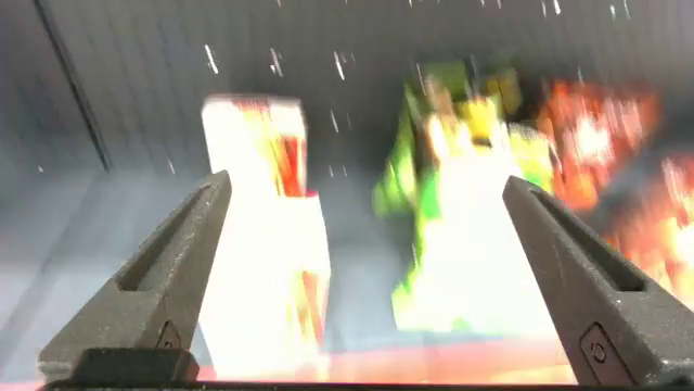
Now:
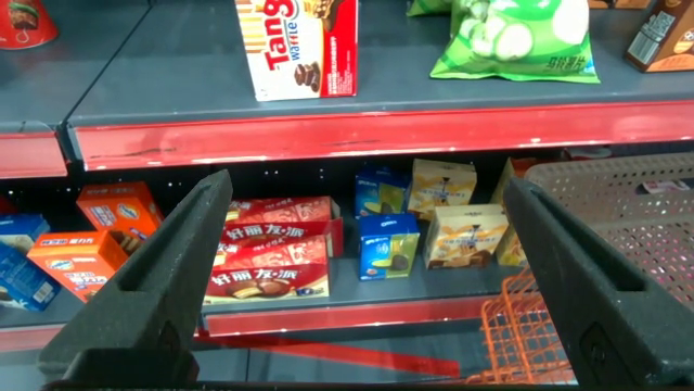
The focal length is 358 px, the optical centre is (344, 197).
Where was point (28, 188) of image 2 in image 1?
out of view
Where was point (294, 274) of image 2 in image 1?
out of view
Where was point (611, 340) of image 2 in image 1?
on the gripper
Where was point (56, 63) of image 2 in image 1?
out of view
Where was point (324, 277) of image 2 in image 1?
out of view
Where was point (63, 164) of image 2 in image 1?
out of view
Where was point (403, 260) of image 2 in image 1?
out of view
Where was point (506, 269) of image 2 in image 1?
out of view
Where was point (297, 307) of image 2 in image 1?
out of view
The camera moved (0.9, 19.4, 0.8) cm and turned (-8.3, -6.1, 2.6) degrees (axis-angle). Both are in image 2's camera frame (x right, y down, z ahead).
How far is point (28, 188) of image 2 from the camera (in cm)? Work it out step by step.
Same point in image 1: out of view, so can't triangulate
Depth by eye: about 71.3 cm
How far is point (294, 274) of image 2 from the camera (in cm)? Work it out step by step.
Same point in image 1: out of view, so can't triangulate
Depth by eye: about 54.9 cm
